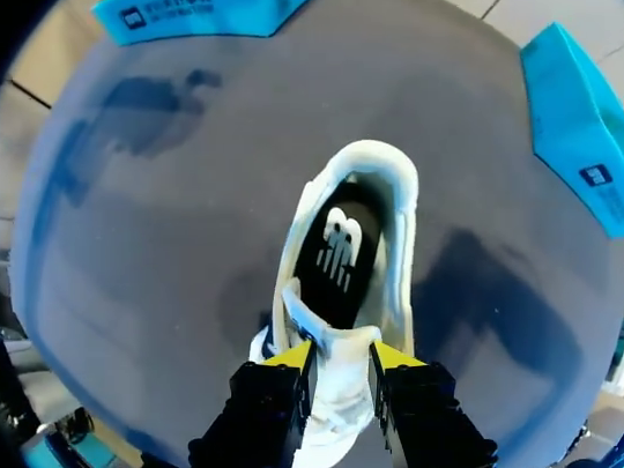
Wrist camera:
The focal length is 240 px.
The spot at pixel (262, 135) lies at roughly 0.231 m from the camera.
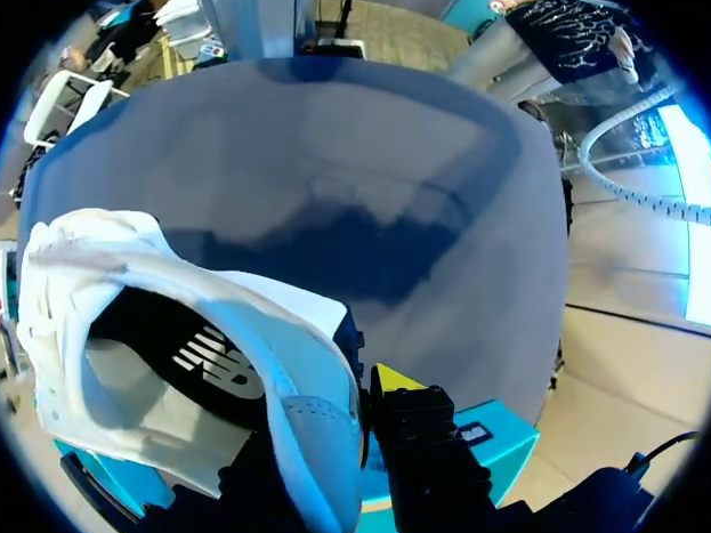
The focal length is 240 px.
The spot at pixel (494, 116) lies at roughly 0.362 m from the camera.
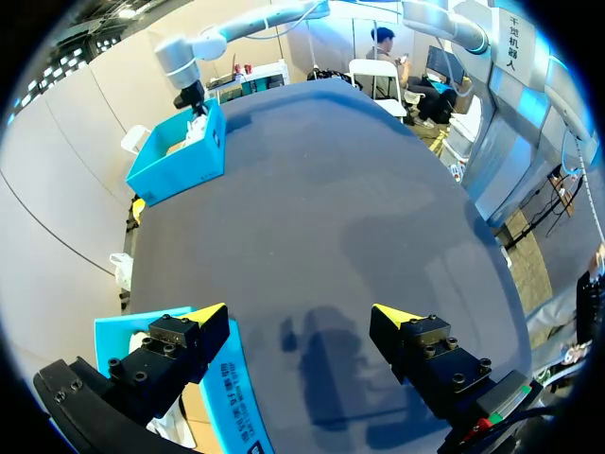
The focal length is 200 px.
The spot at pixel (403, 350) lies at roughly 0.068 m from the camera.
